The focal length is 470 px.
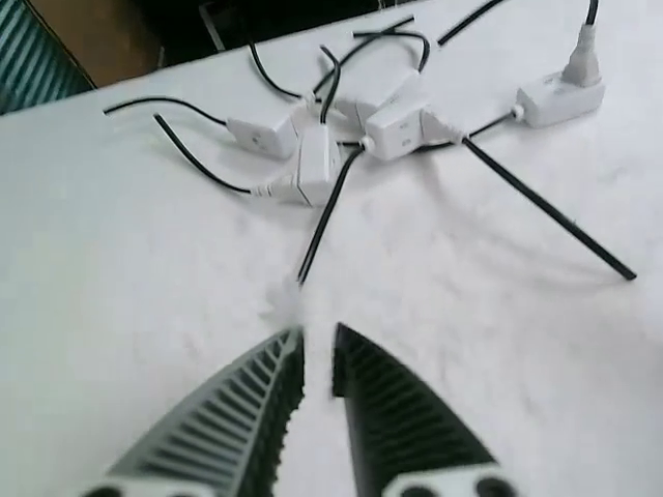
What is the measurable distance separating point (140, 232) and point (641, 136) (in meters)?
0.310

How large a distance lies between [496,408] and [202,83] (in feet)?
1.030

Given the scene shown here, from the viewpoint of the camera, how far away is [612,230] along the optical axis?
247 mm

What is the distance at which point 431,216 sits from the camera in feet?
0.887

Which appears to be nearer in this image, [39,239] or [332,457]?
[332,457]

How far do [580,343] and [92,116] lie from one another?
37.4cm

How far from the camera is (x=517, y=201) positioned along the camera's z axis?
10.50 inches

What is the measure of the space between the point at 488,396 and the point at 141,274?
0.205 meters

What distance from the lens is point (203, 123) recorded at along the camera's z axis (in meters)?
0.352

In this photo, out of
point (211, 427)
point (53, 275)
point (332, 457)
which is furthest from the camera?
point (53, 275)

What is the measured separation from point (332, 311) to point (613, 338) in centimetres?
13.5

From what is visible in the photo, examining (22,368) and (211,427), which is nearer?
(211,427)

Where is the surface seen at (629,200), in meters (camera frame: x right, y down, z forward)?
(0.166, -0.023, 0.254)

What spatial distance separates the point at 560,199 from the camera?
262mm

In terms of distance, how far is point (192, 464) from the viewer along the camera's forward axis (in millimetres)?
83

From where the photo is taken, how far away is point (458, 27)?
353 mm

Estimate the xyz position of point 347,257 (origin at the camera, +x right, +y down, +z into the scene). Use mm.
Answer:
(15, 8, 267)

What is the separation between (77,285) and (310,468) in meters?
0.182

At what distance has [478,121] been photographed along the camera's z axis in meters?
0.303

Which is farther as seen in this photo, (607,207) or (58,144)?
(58,144)

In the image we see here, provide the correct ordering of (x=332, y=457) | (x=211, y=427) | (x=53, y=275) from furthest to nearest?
(x=53, y=275) → (x=332, y=457) → (x=211, y=427)

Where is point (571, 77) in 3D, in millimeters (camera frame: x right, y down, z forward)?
(149, -100, 283)

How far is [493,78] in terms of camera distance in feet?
1.055
